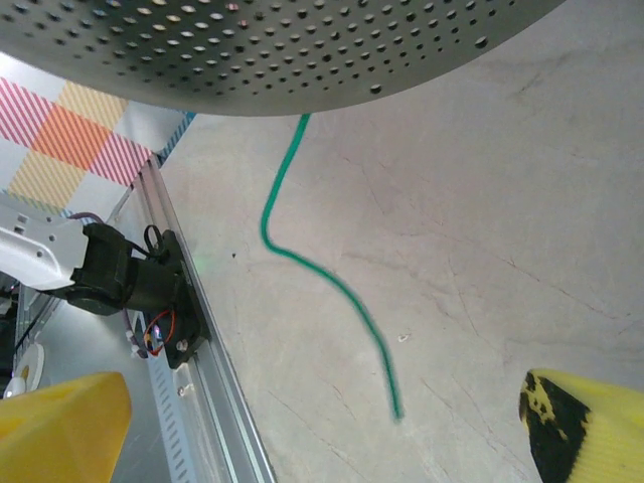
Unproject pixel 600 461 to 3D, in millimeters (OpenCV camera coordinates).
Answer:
(49, 38, 68)

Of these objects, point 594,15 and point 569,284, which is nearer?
point 569,284

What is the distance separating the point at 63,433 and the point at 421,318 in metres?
0.248

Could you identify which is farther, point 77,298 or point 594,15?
point 77,298

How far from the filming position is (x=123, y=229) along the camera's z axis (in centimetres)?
68.6

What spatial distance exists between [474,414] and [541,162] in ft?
0.560

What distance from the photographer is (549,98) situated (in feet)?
0.899

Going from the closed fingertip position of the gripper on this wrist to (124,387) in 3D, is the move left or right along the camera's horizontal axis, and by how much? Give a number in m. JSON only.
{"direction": "left", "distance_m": 0.048}

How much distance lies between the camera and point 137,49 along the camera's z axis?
90mm

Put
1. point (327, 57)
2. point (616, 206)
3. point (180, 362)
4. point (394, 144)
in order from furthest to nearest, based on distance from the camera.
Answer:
point (180, 362)
point (394, 144)
point (616, 206)
point (327, 57)

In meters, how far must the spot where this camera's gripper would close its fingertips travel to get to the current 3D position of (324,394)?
0.244

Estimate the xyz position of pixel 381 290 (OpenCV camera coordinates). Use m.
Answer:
(0.051, 0.038, 0.316)

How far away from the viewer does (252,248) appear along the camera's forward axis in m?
0.440

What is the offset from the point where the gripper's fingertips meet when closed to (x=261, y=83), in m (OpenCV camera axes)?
(-0.016, -0.077, 0.009)

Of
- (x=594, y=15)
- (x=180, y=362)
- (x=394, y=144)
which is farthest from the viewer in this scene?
(x=180, y=362)

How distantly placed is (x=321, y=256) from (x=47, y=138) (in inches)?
20.91

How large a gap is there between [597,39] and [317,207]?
25.0 centimetres

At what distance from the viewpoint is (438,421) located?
10.15 inches

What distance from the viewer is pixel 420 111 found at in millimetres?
345

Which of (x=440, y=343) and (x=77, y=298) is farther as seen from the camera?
(x=77, y=298)

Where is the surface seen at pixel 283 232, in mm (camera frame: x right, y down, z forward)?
(-36, -10, 413)

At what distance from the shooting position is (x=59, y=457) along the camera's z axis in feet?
0.233

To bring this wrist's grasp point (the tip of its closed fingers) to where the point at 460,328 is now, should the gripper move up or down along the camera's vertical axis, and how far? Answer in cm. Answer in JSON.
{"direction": "down", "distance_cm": 2.3}

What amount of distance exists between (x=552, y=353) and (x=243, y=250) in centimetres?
31.9

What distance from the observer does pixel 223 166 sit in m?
0.532

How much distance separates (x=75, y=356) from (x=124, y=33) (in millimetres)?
723

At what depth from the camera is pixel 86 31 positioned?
8.5cm
